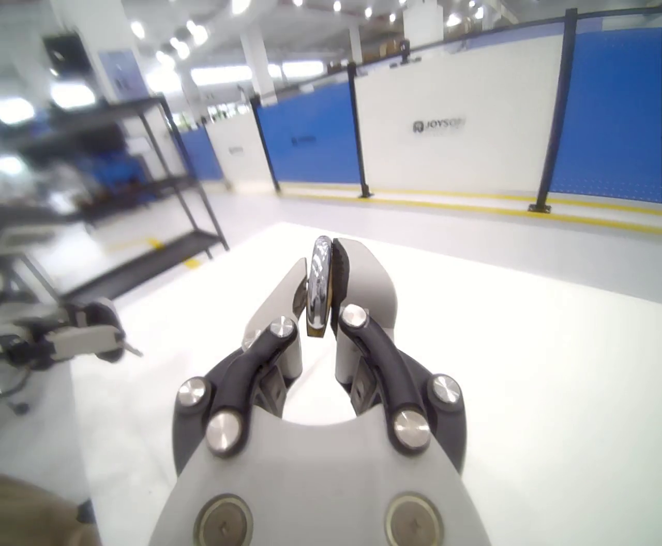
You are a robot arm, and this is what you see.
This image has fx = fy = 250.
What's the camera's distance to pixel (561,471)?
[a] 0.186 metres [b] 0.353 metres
a
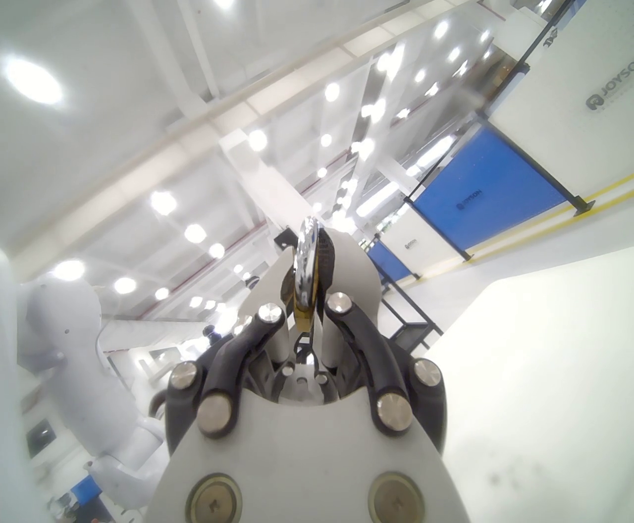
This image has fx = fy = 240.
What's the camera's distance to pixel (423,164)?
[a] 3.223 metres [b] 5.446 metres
b
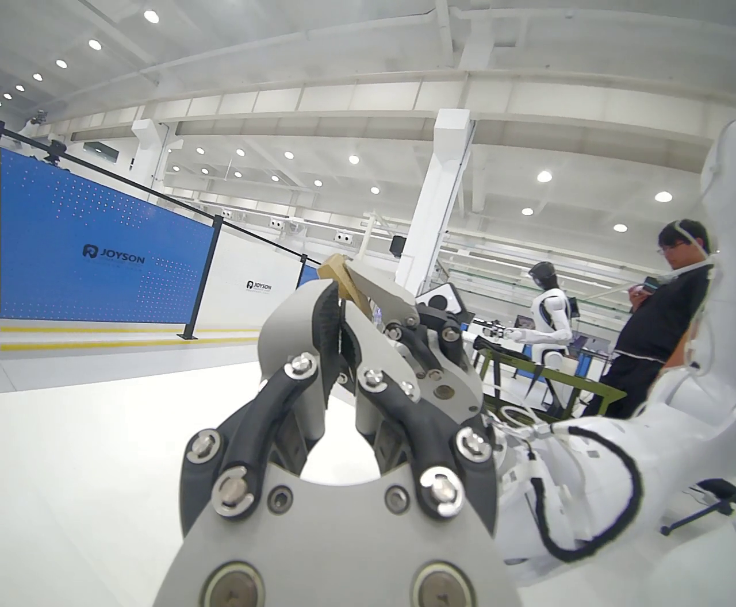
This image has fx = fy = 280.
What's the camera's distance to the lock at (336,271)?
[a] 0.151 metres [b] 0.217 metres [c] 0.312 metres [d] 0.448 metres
a
